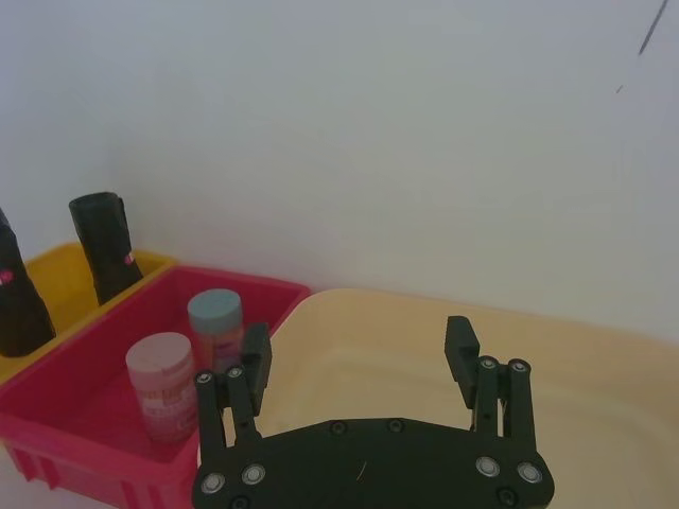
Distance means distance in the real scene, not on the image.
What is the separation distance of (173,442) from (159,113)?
33.0 cm

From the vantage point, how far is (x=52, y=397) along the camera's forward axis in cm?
34.8

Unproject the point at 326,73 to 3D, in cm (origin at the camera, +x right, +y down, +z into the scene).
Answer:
(-1.4, -16.0, 36.8)

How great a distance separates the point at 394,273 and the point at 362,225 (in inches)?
2.32

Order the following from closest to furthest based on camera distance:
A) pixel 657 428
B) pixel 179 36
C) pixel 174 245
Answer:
1. pixel 657 428
2. pixel 179 36
3. pixel 174 245

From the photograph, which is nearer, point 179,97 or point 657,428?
point 657,428

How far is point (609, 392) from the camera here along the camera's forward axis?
0.383 m

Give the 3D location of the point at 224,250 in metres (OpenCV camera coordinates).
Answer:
(-0.137, -0.004, 0.488)

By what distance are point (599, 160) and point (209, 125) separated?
36.1 cm

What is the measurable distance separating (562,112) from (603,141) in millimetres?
38

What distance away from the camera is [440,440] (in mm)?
111

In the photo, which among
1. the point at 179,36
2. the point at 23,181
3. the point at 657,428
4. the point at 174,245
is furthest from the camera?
the point at 23,181

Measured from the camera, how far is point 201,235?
492mm

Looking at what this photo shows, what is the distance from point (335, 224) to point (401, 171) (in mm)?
89

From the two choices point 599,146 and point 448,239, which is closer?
point 599,146

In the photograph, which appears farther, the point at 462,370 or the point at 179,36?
the point at 179,36

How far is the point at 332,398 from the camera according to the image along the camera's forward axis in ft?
1.316

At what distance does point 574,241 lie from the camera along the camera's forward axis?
0.353 metres

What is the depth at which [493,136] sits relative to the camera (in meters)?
0.336

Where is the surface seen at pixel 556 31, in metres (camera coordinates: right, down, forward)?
(0.154, -0.160, 0.295)

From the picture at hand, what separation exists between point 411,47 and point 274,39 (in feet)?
0.411

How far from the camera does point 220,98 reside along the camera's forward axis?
415 mm

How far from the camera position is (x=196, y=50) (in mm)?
403
